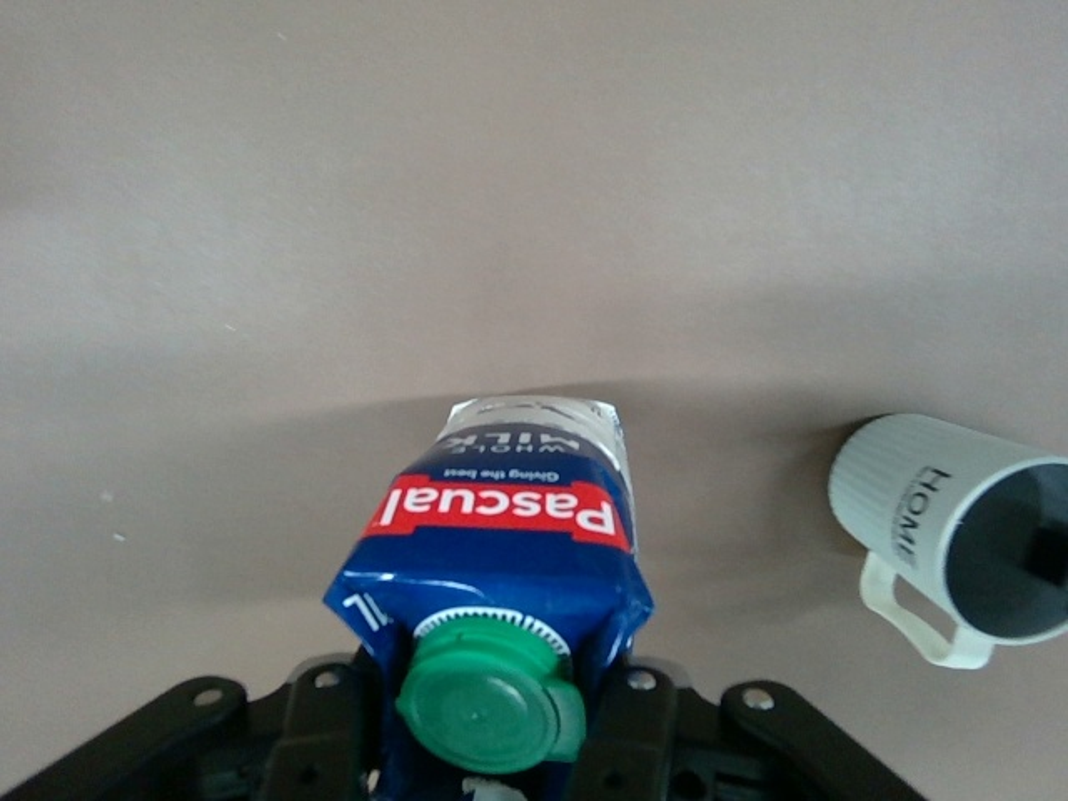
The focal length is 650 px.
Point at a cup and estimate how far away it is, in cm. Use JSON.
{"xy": [955, 509], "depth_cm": 26.1}
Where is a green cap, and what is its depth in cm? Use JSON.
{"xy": [488, 700], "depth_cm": 11.7}
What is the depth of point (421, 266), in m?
0.32
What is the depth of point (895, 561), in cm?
30.4
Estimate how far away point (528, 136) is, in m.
0.31
